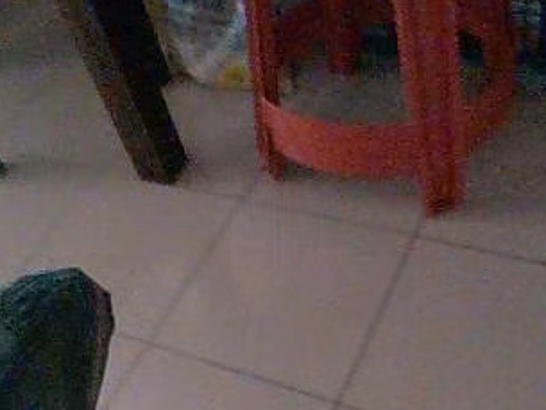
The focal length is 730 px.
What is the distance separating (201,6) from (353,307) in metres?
0.599

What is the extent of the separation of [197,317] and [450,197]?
0.380 metres

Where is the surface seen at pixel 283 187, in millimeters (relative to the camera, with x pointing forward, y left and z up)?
(1112, -18, 26)

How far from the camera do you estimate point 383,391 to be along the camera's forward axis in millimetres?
833

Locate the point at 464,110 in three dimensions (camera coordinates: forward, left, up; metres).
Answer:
(0.936, -0.248, 0.121)

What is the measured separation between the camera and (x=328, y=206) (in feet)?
3.478

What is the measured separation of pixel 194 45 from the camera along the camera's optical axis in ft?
4.253

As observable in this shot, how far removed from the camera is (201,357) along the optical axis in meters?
0.924

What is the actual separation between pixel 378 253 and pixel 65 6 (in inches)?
20.41

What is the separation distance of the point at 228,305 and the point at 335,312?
14.9 centimetres

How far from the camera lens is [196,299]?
0.992 m

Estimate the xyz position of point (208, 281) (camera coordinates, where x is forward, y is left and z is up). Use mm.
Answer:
(1010, 89, -108)

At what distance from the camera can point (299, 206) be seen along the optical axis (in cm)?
107.3

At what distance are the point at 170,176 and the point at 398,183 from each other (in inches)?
14.15

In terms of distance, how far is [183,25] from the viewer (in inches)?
50.54

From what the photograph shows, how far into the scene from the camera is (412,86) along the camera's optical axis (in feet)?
2.875

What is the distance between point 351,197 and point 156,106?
319 millimetres

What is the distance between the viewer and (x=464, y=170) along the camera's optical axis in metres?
0.971
